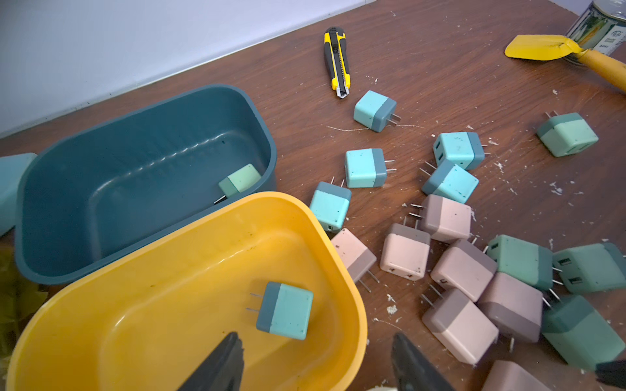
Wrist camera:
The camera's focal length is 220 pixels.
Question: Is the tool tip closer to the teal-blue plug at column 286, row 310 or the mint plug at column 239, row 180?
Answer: the teal-blue plug

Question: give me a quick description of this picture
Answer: A dark wooden table with a blue bin and a yellow bin, each with a small plug inside, and many more pink, green and teal-blue plugs scattered beside them.

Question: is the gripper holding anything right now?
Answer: No, the dark fingertips at the bottom edge look open and don't appear to be holding anything.

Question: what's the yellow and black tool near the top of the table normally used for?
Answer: It's a utility knife, used for cutting things like cardboard, tape or packaging.

